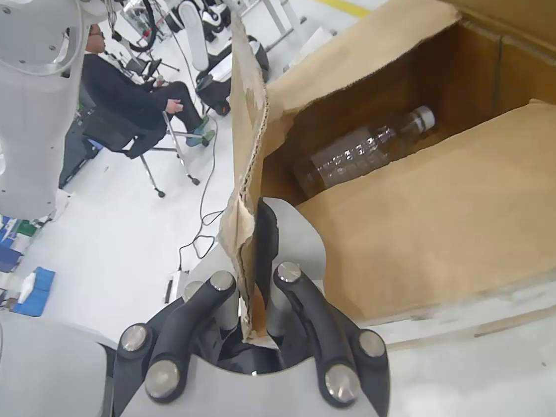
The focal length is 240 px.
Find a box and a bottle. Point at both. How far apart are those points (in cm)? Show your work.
Box: pixel (482, 215), depth ≈ 11.7 cm
Bottle: pixel (365, 149), depth ≈ 30.1 cm
Offset in the image plane ≈ 9.1 cm
Depth offset = 30.1 - 11.7 = 18.4 cm
Total distance = √(offset in the image plane² + depth offset²) = √(9.1² + 18.4²) = 20.5 cm
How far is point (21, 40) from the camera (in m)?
0.204
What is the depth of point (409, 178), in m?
0.157
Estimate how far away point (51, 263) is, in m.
3.254
